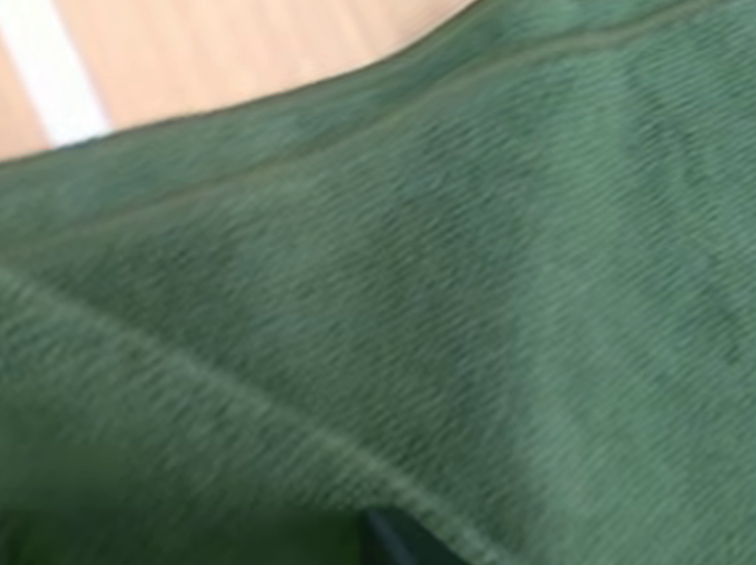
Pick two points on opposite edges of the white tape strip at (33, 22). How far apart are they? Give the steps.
True size ≈ 1.4 cm
Opposite edges: (1, 38), (58, 10)
Apparent size = √((58 - 1)² + (38 - 10)²) = 64 px
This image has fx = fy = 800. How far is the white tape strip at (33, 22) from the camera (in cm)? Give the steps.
Distance = focal length × true size / apparent size = 800 × 1.4 / 64 = 17.5 cm
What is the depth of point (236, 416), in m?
0.122
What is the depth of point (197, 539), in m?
0.124
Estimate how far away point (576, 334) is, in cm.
17.7
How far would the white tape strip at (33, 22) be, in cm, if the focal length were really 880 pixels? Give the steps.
Distance = focal length × true size / apparent size = 880 × 1.4 / 64 = 19.2 cm
